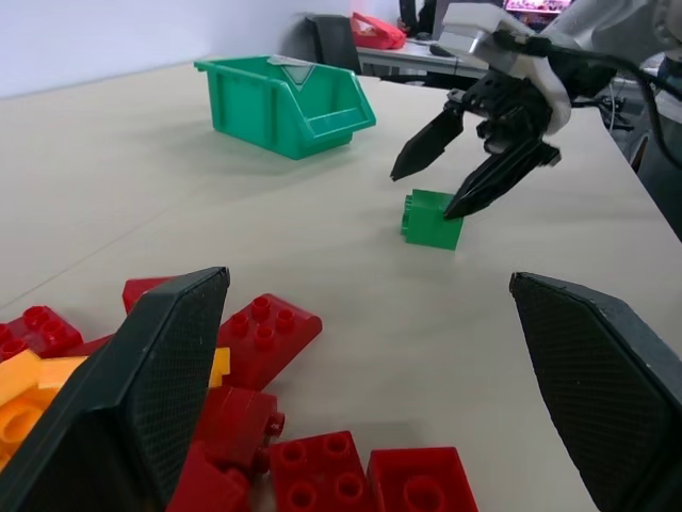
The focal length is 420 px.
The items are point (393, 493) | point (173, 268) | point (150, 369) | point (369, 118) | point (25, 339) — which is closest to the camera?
point (150, 369)

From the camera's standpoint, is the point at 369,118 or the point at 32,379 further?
the point at 369,118

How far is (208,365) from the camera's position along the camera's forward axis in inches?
3.45

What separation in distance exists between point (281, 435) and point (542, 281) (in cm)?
13.6

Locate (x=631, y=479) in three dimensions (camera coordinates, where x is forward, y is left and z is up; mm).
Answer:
(62, -43, -33)

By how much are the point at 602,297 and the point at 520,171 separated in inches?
9.19

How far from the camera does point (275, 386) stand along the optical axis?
204mm

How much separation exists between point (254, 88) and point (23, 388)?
35.8 cm

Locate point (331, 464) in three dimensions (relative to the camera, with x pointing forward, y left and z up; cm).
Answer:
(14.6, 0.3, -7.2)

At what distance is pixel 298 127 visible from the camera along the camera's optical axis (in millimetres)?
426

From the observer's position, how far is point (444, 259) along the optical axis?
0.305 metres

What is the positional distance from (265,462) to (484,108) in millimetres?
270

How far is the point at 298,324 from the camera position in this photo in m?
0.209

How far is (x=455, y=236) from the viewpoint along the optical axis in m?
0.307

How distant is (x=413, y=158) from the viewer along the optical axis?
0.355 meters

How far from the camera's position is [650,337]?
6.7cm

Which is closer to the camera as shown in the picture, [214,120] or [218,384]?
[218,384]

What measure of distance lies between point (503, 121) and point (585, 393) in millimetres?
255

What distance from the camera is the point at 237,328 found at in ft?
0.658

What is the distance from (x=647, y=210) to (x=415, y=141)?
0.252 meters

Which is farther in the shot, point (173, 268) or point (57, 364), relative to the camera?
point (173, 268)

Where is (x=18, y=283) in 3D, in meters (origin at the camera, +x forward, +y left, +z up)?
(0.254, 0.198, -0.016)

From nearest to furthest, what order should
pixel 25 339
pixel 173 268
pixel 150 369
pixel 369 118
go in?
pixel 150 369
pixel 25 339
pixel 173 268
pixel 369 118
